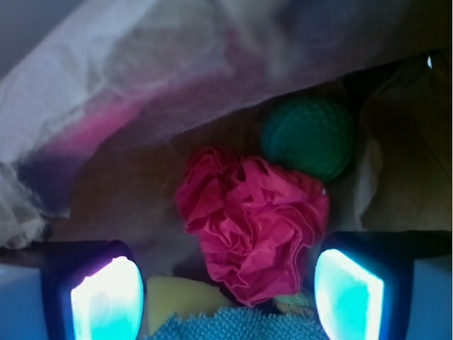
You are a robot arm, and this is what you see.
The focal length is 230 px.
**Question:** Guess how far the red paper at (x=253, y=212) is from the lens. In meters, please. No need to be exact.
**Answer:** 0.08 m, roughly.

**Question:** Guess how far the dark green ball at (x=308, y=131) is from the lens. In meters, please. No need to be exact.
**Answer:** 0.09 m, roughly.

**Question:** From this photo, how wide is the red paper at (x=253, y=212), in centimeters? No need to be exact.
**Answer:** Probably around 5 cm.

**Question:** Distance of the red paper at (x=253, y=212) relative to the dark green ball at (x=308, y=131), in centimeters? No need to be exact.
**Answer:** Around 4 cm.

